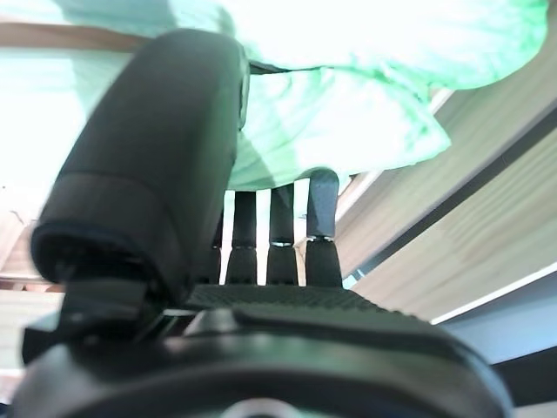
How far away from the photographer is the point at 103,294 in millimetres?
49

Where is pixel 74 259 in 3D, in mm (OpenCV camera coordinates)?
(-35, 10, 51)

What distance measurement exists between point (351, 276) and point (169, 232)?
0.261 m

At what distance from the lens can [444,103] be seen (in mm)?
193

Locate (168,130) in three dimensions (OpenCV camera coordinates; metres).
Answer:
(-0.019, -0.017, 0.058)

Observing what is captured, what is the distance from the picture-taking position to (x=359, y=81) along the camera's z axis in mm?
135

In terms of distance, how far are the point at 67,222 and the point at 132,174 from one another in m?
0.014

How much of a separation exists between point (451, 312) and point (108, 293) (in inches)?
8.99

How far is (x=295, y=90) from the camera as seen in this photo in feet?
0.443

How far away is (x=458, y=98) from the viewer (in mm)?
185

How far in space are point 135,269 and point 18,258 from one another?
0.273 metres

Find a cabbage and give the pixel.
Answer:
(348, 121)

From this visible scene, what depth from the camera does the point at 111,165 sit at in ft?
0.168

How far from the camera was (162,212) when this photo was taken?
0.051 meters

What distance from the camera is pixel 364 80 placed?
0.135 m
